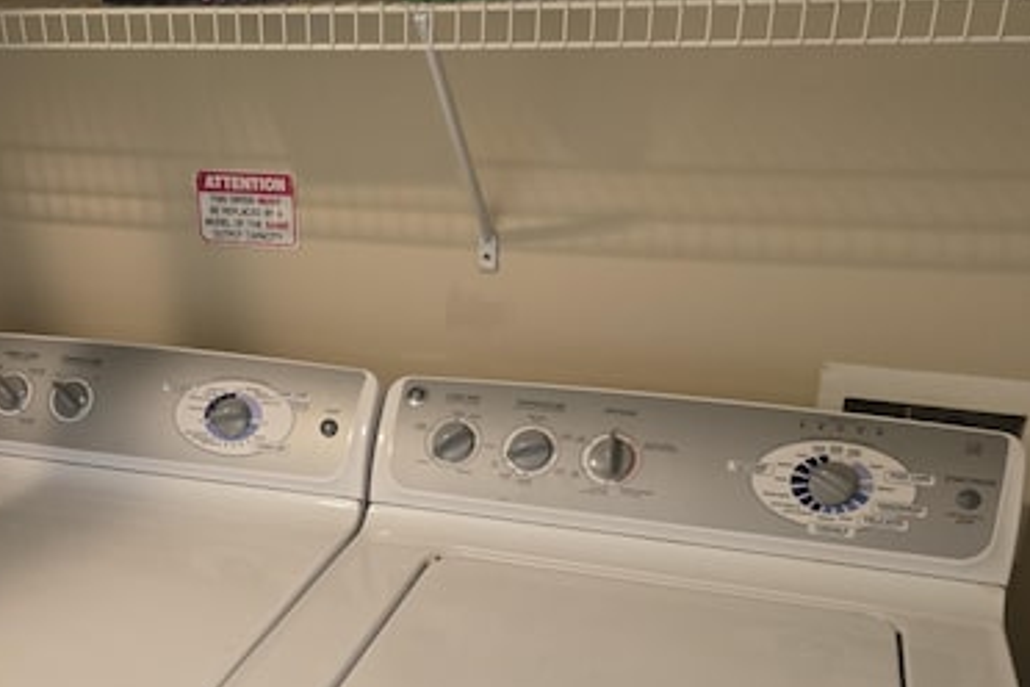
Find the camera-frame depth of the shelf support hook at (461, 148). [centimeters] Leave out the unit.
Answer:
164.6
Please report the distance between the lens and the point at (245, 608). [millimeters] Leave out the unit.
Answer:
1524
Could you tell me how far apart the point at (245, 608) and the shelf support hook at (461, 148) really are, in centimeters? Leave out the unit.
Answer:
54.3
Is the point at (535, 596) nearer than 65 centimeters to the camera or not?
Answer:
no
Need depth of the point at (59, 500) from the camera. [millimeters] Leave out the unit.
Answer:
1763
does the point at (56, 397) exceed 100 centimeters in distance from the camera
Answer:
yes
